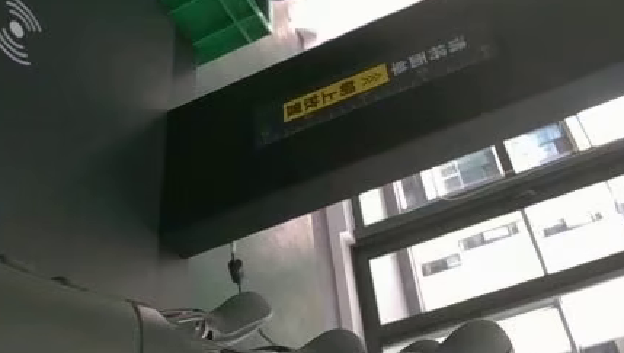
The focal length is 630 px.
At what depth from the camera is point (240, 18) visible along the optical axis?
28.49 inches

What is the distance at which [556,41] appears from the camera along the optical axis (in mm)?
449

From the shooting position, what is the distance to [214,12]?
711mm

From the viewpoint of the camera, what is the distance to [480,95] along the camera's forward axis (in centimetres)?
45.3

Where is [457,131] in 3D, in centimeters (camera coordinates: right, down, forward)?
(10.6, -3.3, 45.4)

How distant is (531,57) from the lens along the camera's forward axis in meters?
0.451

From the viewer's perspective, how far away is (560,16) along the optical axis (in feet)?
1.507

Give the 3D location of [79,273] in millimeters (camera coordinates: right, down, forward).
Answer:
(-147, 62, 402)

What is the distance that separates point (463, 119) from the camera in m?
0.449

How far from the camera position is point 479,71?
464 millimetres

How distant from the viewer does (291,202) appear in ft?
1.608
